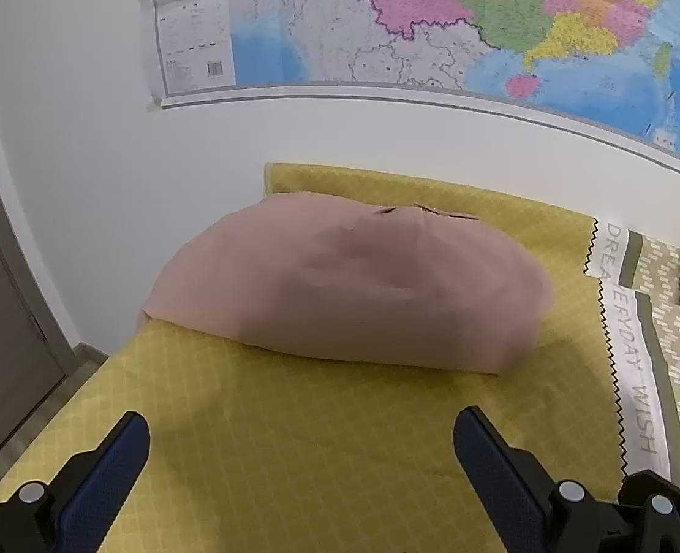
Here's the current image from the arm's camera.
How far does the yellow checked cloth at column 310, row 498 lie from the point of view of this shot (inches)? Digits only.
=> 7
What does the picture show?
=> A gripper's view of a pink pillow lying on a yellow checked cover against a white wall with a map on it.
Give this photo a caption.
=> A plump pink pillow rests on a yellow bedspread beneath a colourful map.
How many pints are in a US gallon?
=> 8 pints
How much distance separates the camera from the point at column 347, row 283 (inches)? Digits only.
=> 10
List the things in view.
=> A pink pillow, a yellow checked cover with a lettered border, a wall map, white walls, part of a door and two dark gripper fingers.
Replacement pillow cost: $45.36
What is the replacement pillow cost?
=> The replacement pillow costs $45.36.
